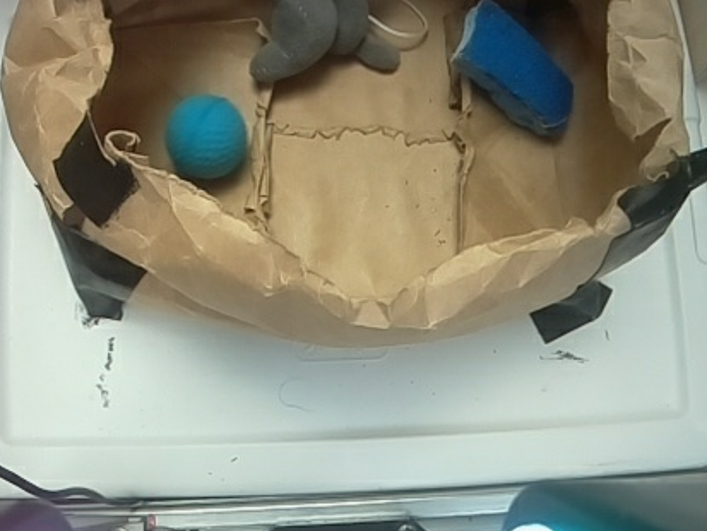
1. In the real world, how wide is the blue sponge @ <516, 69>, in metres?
0.033 metres
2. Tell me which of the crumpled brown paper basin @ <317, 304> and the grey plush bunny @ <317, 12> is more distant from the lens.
The grey plush bunny
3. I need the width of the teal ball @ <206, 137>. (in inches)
1.6 inches
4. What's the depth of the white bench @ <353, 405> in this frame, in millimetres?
290 millimetres
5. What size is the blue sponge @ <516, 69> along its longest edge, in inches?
2.8 inches
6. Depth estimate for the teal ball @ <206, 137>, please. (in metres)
0.272 metres
